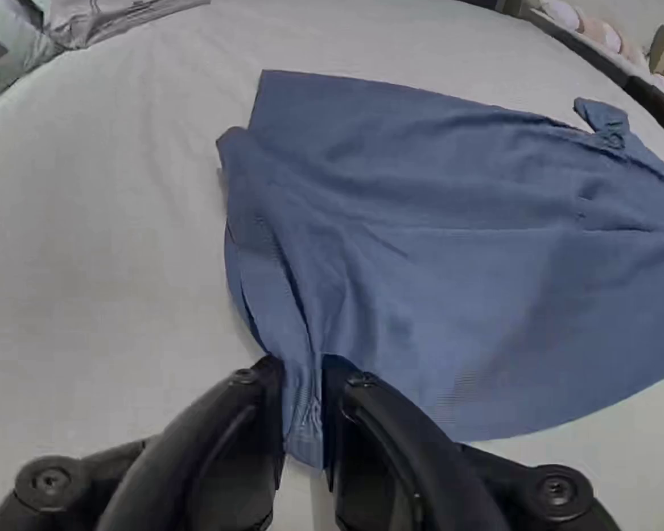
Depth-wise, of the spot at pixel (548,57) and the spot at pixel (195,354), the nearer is the spot at pixel (195,354).
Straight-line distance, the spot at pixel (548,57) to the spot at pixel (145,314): 0.931 meters.
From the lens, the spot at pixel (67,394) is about 0.115 meters away.
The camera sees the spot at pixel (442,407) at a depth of 0.148 meters.
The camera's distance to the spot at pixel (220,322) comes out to 0.150 meters.
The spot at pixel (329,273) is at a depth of 0.171 meters.
